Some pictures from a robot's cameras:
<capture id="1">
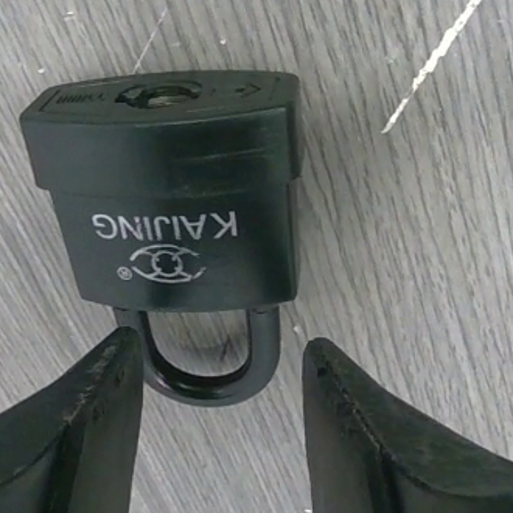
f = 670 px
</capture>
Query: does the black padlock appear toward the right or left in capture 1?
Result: Left
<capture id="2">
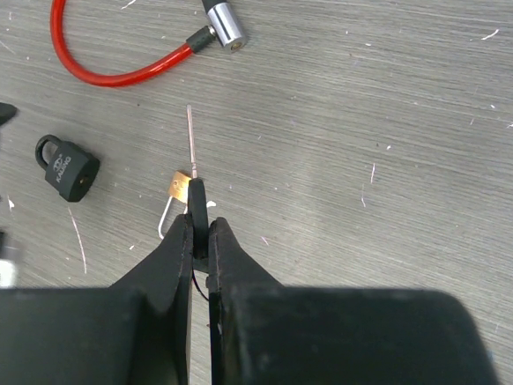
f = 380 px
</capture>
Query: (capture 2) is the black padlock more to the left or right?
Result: Left
